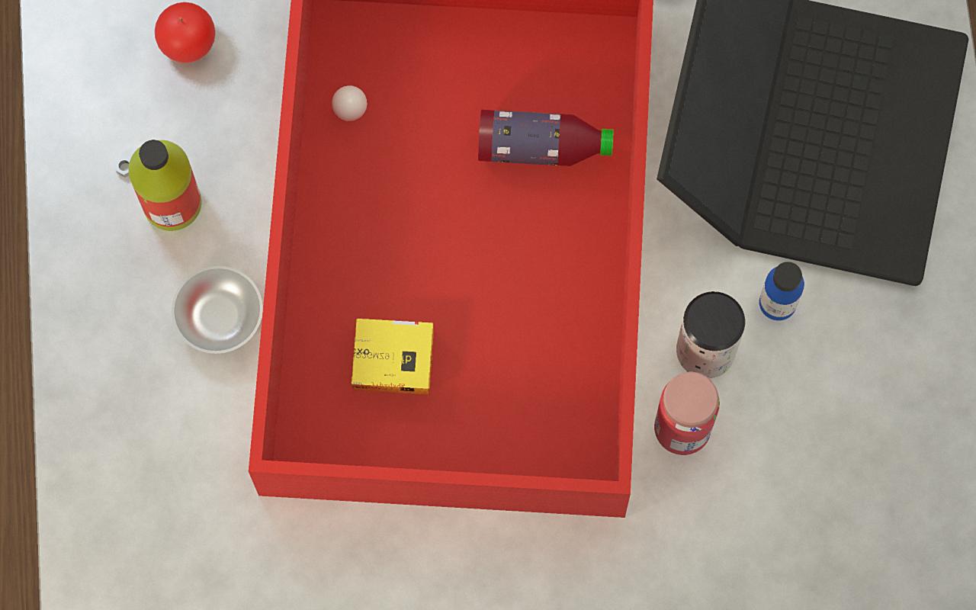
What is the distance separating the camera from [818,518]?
9.057ft

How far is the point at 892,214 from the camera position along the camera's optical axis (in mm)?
2847

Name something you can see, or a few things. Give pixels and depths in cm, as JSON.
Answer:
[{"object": "nut", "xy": [119, 164], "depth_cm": 287.2}]

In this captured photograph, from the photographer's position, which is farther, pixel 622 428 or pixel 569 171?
pixel 569 171

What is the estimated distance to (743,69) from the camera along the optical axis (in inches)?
111.27

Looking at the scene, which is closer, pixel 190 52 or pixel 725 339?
pixel 725 339

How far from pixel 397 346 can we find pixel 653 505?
1.080ft

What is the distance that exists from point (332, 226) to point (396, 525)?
1.146 feet

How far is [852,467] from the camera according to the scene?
9.109 feet

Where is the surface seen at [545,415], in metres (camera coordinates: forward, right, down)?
(2.792, 0.063, 0.121)

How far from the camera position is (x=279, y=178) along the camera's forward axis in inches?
108.18

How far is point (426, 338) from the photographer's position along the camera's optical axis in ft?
9.141

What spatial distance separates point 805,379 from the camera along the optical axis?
2805 millimetres

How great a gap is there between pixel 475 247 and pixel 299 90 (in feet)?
0.863

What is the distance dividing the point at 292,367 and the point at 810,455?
0.578m

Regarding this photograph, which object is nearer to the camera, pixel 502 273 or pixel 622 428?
pixel 622 428

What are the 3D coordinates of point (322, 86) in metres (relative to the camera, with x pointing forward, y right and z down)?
(2.903, -0.190, -0.250)

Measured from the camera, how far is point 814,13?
9.569 ft
